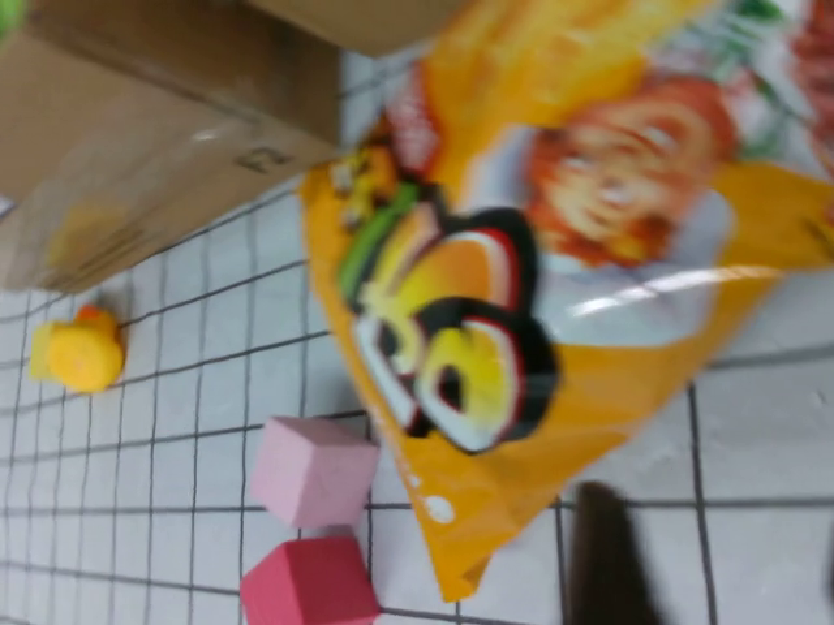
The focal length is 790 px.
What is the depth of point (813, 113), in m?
0.16
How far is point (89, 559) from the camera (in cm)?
48.3
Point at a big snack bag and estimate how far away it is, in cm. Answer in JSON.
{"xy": [589, 182], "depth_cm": 16.3}
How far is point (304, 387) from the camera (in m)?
0.37
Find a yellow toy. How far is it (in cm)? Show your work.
Location: (80, 354)
Edge pixels: (33, 348), (123, 348)
Apparent size = 123 - 33 = 90 px
Real size ≈ 6.0 cm
Depth = focal length · real size / apparent size = 790 · 6.0 / 90 = 52.7 cm
